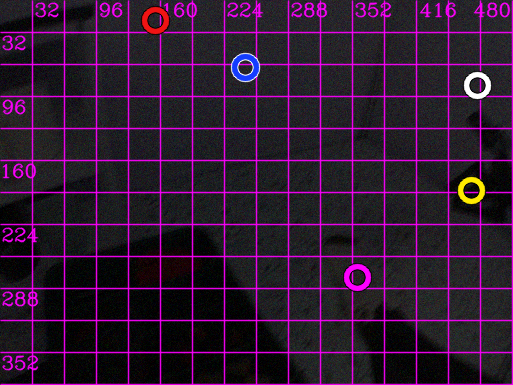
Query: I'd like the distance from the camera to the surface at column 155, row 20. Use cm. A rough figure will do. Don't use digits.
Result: Forty-two centimetres.
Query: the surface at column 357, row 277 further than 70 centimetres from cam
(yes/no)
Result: No.
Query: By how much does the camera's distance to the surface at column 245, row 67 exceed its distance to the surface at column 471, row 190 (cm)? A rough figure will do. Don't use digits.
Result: Thirty-one centimetres.
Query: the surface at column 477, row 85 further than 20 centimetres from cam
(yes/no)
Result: Yes.
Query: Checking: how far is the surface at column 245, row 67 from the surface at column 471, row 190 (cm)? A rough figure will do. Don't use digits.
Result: Fifty-one centimetres.
